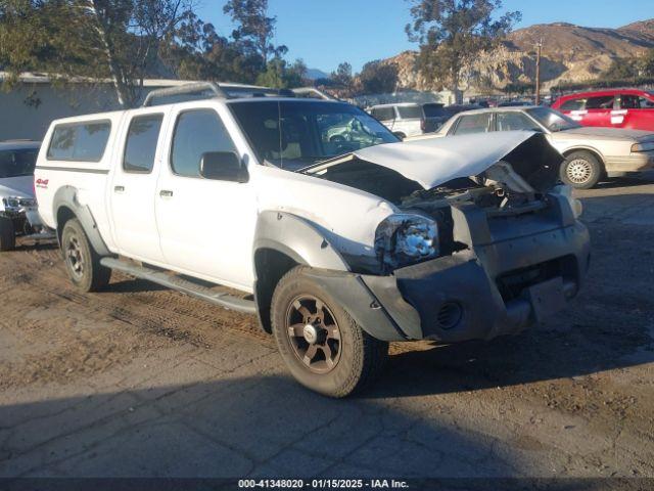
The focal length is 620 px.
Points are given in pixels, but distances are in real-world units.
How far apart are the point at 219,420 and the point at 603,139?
9.71 metres

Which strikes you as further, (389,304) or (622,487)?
(389,304)

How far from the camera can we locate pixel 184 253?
5094 mm

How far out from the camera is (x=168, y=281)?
211 inches

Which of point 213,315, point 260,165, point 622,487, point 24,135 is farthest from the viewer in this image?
point 24,135

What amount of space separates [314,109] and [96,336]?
9.02 feet

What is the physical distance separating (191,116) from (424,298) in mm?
2752

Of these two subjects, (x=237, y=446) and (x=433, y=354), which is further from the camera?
(x=433, y=354)

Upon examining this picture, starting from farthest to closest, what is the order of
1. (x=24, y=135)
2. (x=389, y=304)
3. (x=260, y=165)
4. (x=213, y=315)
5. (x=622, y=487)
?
(x=24, y=135)
(x=213, y=315)
(x=260, y=165)
(x=389, y=304)
(x=622, y=487)

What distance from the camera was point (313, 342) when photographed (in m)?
3.91

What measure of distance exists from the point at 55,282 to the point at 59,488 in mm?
4898

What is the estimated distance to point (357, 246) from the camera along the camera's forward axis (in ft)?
11.9

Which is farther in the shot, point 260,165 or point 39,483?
point 260,165

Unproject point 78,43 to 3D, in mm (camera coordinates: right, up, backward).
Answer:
(-5691, 4616, -14141)

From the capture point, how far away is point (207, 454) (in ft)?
11.1

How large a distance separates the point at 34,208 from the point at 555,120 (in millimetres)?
9438

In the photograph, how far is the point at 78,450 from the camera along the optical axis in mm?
3523

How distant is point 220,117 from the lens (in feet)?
15.7

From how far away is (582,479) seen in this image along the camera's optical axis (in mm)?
2926

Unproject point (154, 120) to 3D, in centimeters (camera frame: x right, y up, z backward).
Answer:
(-154, 112, -553)

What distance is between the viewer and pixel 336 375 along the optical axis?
3.82 metres

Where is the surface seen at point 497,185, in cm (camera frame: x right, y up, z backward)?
(117, 41, -426)

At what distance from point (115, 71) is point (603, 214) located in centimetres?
1157
